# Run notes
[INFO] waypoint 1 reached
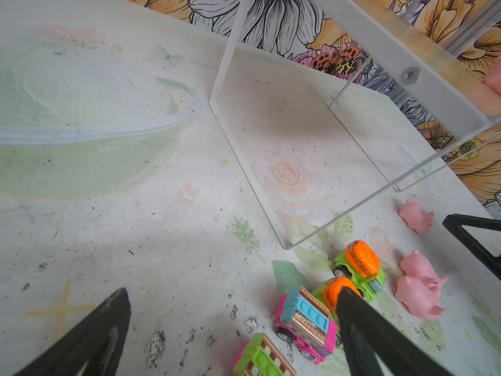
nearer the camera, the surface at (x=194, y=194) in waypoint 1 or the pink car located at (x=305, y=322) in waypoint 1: The pink car located at (x=305, y=322) in waypoint 1
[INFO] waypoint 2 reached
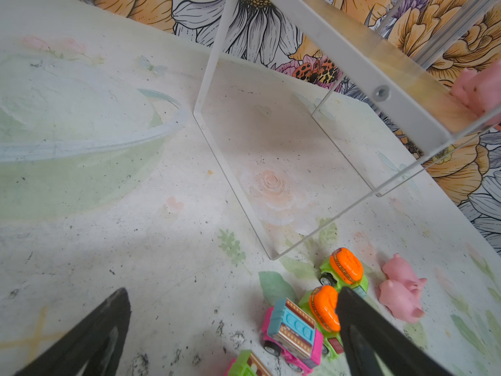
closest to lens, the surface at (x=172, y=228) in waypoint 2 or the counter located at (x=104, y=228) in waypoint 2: The counter located at (x=104, y=228) in waypoint 2
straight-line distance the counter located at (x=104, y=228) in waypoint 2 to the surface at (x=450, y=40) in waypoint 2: 36 inches
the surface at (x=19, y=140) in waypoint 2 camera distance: 6 inches
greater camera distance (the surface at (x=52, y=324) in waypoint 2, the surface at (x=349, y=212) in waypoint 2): The surface at (x=349, y=212) in waypoint 2
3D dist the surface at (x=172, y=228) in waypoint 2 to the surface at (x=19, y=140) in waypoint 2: 6 inches
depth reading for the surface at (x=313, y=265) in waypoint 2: 10 inches
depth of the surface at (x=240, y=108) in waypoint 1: 12 inches
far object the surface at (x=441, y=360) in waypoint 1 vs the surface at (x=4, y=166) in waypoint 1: The surface at (x=441, y=360) in waypoint 1
